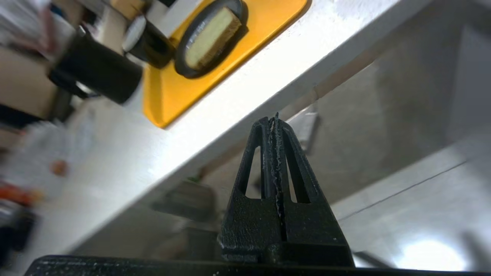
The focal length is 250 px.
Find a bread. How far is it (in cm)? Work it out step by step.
Position in the image: (220, 29)
Edges: (189, 66), (233, 14)
Size in pixels = sqrt((233 - 189)^2 + (66 - 14)^2) = 68 px
Physical size: about 13.1 cm
Distance from the camera = focal length * physical size / size in pixels = 250 * 13.1 / 68 = 48.2 cm
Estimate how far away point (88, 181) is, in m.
0.675
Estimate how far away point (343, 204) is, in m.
1.050
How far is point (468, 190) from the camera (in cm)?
81.2
